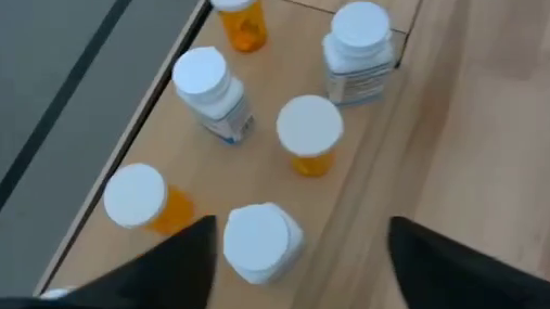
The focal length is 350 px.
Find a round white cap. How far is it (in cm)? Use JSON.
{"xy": [257, 232], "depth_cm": 20.2}
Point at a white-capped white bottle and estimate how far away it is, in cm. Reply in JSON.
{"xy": [358, 47], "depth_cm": 23.6}
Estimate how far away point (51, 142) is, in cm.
129.1
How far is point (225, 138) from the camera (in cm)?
30.1
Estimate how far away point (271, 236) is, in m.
0.201
